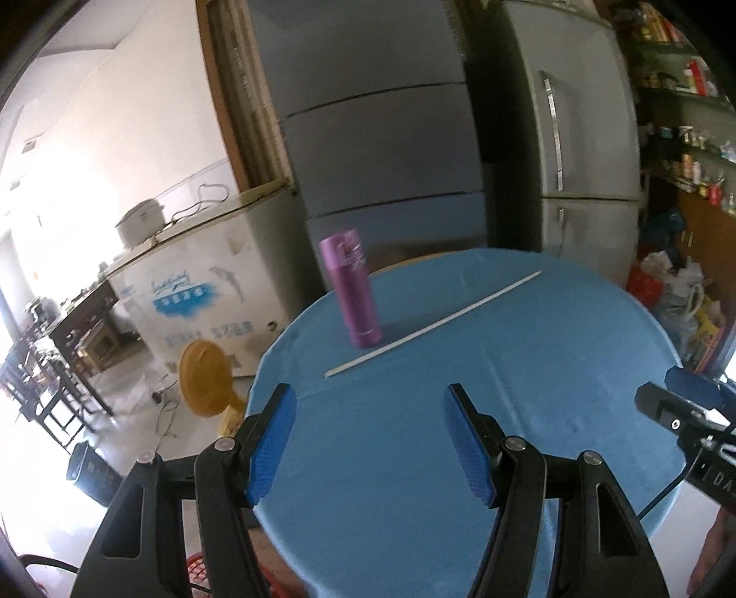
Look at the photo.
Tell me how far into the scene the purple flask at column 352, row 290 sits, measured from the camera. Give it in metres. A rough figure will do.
0.47 metres
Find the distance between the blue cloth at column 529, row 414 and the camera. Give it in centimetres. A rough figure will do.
33 centimetres
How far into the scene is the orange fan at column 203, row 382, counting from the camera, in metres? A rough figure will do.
0.96 metres
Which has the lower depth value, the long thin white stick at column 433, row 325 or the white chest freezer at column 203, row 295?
the long thin white stick
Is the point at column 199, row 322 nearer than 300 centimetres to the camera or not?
yes
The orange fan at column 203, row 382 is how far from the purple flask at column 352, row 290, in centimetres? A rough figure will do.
86 centimetres
